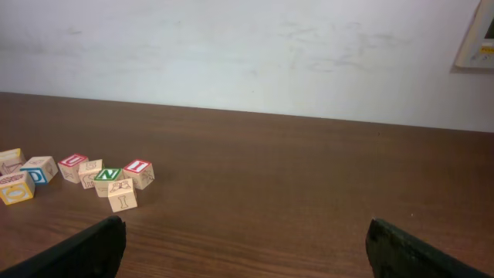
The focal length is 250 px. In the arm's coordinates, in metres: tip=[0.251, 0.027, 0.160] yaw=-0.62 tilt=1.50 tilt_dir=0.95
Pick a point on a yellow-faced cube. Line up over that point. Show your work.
Yellow-faced cube: pixel (18, 185)
Going straight down, the gripper lands: below the picture
Gap right in the picture: about -0.304 m
Gap up in the picture: about 0.195 m
Picture right, in the arm's axes = (cos(yaw), sin(yaw)) = (cos(-0.62), sin(-0.62)) = (0.814, -0.581)
Picture up, in the arm's axes = (-sin(yaw), cos(yaw)) = (0.581, 0.814)
Move = gap right * picture right + gap up * picture up = -0.304 * (0.814, -0.581) + 0.195 * (0.581, 0.814) = (-0.134, 0.335) m
Target = tip + move = (0.251, 0.027) + (-0.134, 0.335) = (0.117, 0.362) m
Length of the move = sqrt((-0.134)^2 + 0.335^2) = 0.361 m
Lined up before moving (within 0.02 m)? 0.361 >= 0.02, so no
